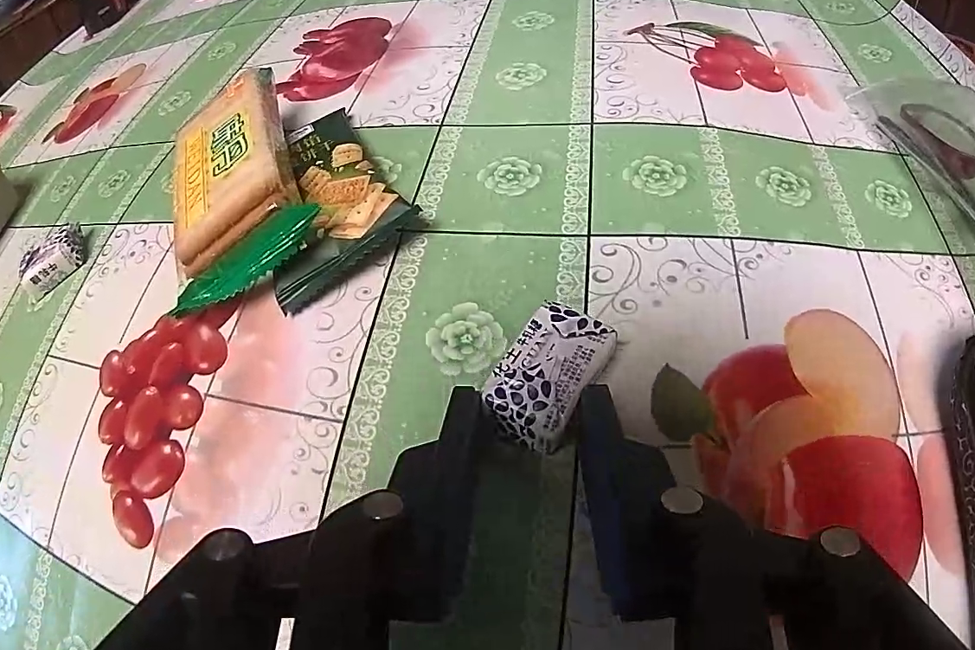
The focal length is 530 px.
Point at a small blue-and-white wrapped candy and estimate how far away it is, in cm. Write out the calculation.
Location: (551, 380)
Edge pixels: (507, 436), (583, 313)
Apparent size = sqrt((583 - 507)^2 + (436 - 313)^2) = 145 px
Physical size ≈ 3.5 cm
Depth = focal length * physical size / apparent size = 530 * 3.5 / 145 = 12.8 cm
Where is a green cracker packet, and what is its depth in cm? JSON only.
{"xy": [346, 196], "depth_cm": 16.7}
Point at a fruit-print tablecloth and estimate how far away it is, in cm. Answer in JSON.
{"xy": [598, 189], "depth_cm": 17.8}
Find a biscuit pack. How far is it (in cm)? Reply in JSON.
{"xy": [231, 171], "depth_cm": 15.4}
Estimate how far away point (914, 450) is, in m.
0.11
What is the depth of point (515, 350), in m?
0.12
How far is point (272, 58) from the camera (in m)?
0.26
